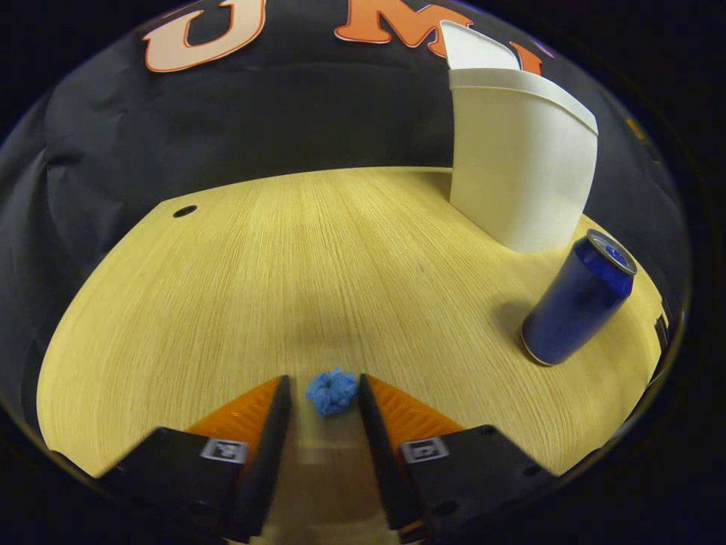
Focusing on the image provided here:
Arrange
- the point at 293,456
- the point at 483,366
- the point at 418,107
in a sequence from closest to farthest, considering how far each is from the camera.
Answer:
the point at 293,456, the point at 483,366, the point at 418,107

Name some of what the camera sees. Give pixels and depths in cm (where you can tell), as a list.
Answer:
- small blue crumpled paper [330, 391]: 12.5 cm
- light wooden desktop [265, 272]: 22.5 cm
- blue pop can [578, 298]

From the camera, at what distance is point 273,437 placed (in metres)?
0.075

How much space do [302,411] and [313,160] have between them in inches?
19.64

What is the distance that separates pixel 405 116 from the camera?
41.8 centimetres

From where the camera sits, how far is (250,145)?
0.386 metres

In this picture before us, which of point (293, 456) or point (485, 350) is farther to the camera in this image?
point (485, 350)

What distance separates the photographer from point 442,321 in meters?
0.184

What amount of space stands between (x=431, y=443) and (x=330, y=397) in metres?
0.073

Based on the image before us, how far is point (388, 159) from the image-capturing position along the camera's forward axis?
1.640 ft

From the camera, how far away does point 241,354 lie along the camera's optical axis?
0.502ft

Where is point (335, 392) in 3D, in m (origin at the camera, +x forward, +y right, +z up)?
(0.125, -0.014, -0.080)

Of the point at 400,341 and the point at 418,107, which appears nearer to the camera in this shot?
the point at 400,341

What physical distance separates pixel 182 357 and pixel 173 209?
0.406 m

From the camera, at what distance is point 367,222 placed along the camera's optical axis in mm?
299

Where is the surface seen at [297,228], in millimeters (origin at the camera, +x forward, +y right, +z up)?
(288, -80, 62)

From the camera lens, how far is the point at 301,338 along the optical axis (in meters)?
0.169

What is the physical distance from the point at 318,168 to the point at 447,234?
1.113 ft
